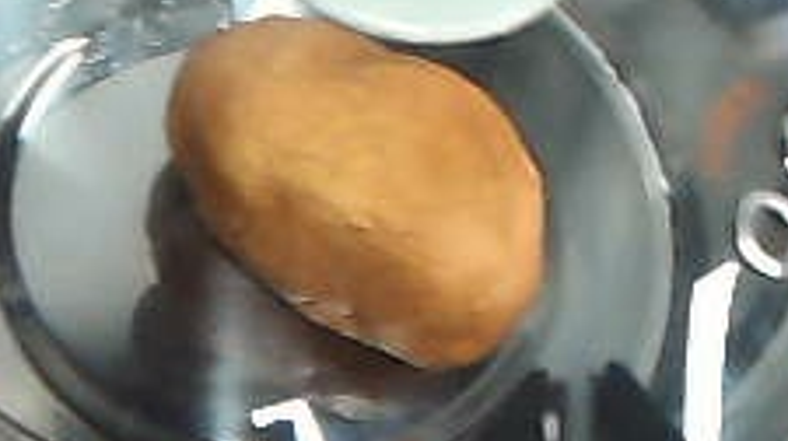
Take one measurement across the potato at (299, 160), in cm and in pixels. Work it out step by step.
Physical size ≈ 8.7 cm
Opposite edges: (169, 105), (540, 263)
Apparent size = √((540 − 169)² + (263 − 105)²) = 403 px
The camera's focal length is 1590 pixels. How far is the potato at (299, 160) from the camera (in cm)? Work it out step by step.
Distance = focal length × physical size / apparent size = 1590 × 8.7 / 403 = 34.3 cm
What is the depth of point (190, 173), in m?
0.343
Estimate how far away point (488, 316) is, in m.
0.345
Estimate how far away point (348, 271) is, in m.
0.332
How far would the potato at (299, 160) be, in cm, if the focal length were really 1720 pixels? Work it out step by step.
Distance = focal length × physical size / apparent size = 1720 × 8.7 / 403 = 37.1 cm
